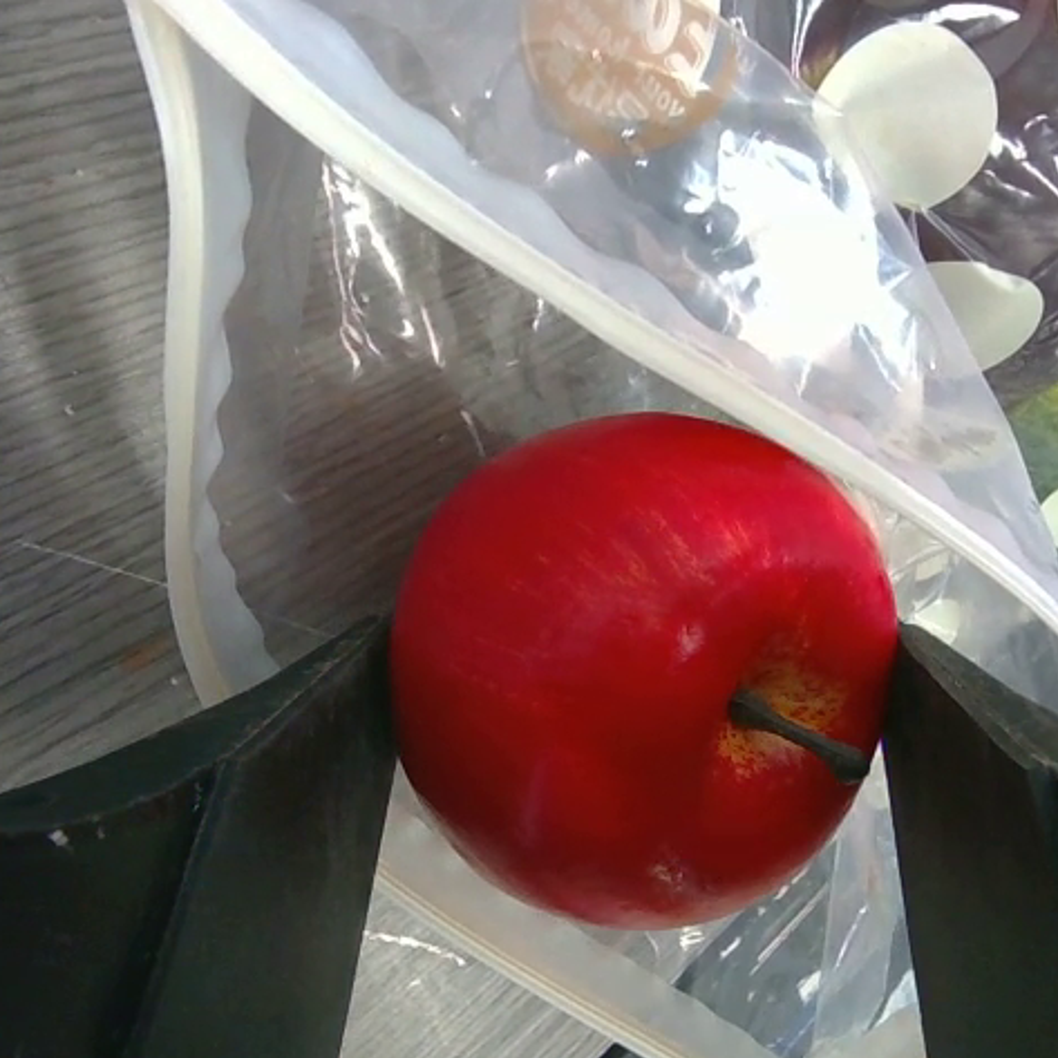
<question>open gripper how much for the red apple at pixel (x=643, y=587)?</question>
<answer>6.9cm</answer>
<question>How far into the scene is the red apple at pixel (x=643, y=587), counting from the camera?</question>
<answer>10.5cm</answer>
